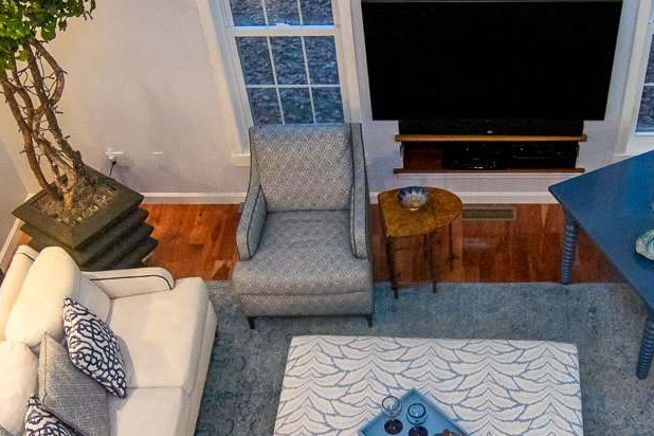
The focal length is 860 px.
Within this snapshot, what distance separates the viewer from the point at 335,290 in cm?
468

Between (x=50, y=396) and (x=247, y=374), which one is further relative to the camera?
(x=247, y=374)

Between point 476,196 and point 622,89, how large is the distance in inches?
45.1

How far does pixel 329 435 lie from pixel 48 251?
1.65 m

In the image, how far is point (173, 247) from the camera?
18.8 ft

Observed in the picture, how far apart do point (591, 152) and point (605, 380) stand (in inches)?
62.7

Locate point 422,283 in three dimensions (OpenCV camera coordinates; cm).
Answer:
(58, 40, 518)

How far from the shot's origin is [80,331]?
13.4 ft

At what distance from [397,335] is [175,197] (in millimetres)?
2027

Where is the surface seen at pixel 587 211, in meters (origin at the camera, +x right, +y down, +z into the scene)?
(1.38, -0.04, 4.46)

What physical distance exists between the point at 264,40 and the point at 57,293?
2013 millimetres

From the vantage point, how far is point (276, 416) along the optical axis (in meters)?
4.27

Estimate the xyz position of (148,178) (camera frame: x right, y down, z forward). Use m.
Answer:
(-1.15, -0.23, 5.97)

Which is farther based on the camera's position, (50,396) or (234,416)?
(234,416)

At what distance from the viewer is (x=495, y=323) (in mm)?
4860

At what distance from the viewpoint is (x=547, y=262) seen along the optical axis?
522 centimetres

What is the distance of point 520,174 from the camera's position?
5522mm

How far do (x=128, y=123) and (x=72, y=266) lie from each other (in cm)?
148

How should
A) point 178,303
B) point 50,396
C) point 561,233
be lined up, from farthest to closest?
1. point 561,233
2. point 178,303
3. point 50,396

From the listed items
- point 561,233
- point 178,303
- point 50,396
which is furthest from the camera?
point 561,233

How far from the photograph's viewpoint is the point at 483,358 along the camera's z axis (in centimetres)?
415

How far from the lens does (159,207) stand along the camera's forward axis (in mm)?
6053
